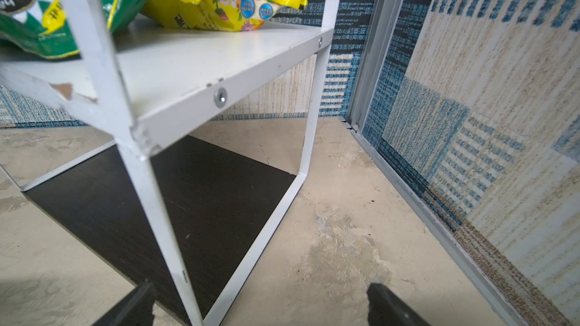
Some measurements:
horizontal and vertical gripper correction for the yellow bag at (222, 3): 1.2 inches to the left, 4.6 inches up
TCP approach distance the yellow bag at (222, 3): 5.1 inches
